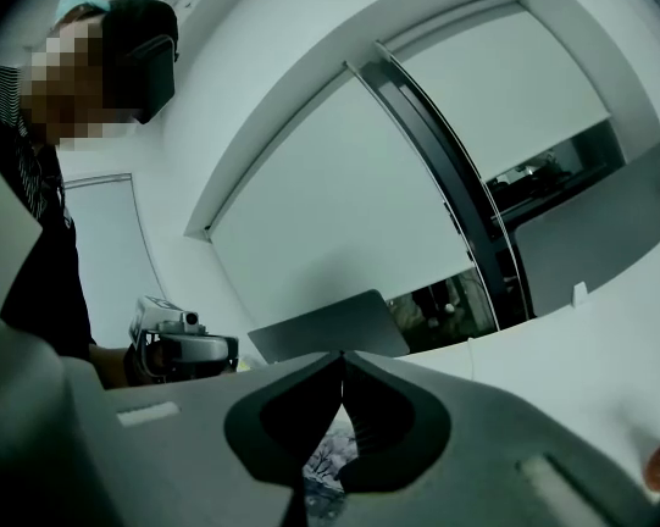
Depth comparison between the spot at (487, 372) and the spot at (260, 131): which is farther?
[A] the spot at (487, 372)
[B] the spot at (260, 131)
B
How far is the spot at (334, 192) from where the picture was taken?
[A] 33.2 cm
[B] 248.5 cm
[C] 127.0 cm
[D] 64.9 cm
D
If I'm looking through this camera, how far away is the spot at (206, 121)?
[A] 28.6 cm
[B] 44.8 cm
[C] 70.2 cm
C
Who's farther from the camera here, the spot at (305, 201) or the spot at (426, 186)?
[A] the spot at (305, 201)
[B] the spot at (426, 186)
A
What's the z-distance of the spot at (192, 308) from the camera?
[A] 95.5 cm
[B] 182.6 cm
A
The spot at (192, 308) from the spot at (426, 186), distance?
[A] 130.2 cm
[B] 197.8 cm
A
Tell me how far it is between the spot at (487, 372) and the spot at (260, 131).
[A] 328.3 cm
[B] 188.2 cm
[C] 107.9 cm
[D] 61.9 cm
C
